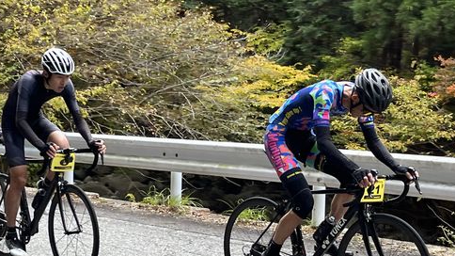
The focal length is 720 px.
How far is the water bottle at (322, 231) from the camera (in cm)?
518.8
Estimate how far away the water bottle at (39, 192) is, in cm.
649.4
